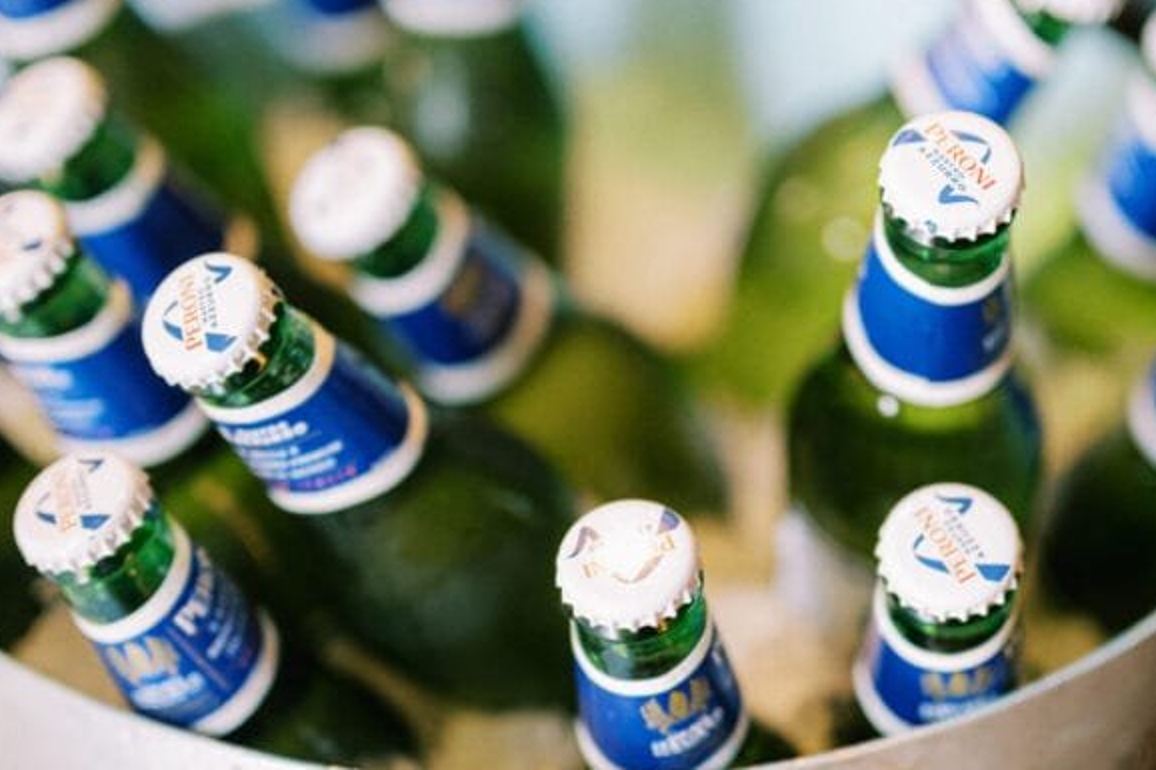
> Depth ordering question: the spot at pixel (659,31) in front of the blue bottle label at pixel (327,433) relative to the camera? Return a boolean.
false
> Checking: how far is the bottle neck at pixel (1155,183) from my camera right now? Use a full sentence.
The camera sees the bottle neck at pixel (1155,183) at a depth of 770mm.
> Can you tell if the peroni label at pixel (195,653) is more than 900mm away from the camera? Return a boolean.
false
> What's the distance from my viewpoint to the bottle cap at pixel (951,177)? Use a full sentence.
From the lens, the bottle cap at pixel (951,177) is about 627mm away.
